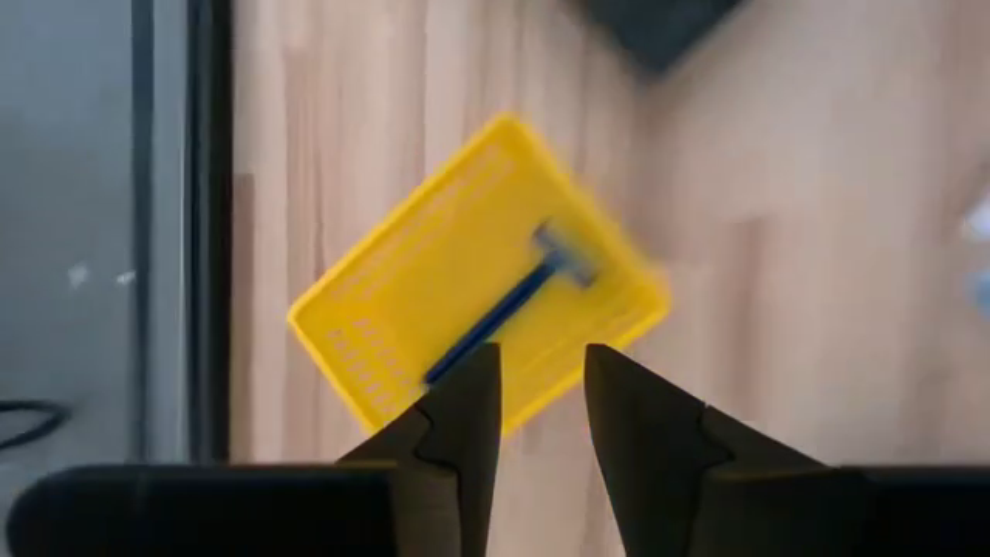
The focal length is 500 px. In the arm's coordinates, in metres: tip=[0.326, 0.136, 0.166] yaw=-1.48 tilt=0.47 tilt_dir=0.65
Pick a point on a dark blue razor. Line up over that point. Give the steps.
Dark blue razor: at (503, 310)
Going straight down, the gripper lands at: (601, 333)
Error right in the picture ≈ -0.053 m
Error up in the picture ≈ 0.013 m
Picture right, in the arm's axes = (cos(yaw), sin(yaw)) = (cos(-1.48), sin(-1.48)) = (0.091, -0.996)
Picture up, in the arm's axes = (-sin(yaw), cos(yaw)) = (0.996, 0.091)
Move = error right × picture right + error up × picture up = -0.053 × (0.091, -0.996) + 0.013 × (0.996, 0.091) = (0.008, 0.054) m
Goal = tip + move = (0.326, 0.136) + (0.008, 0.054) = (0.334, 0.190) m
Distance to move = √(0.008² + 0.054²) = 0.055 m
Lined up before moving (within 0.02 m)? 0.055 ≥ 0.02, so no
